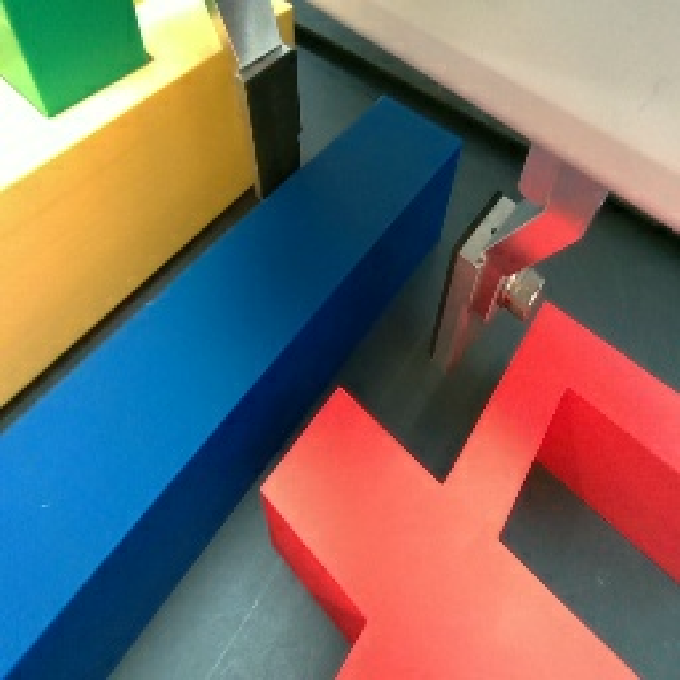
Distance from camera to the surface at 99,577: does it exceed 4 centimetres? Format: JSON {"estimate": true}
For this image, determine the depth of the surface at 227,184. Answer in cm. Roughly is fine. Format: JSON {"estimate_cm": 18}
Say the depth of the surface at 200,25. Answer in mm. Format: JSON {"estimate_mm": 159}
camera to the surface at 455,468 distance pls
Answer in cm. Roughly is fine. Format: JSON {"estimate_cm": 10}
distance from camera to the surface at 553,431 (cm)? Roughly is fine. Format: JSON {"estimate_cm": 13}
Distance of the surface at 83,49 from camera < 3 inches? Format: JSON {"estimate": false}
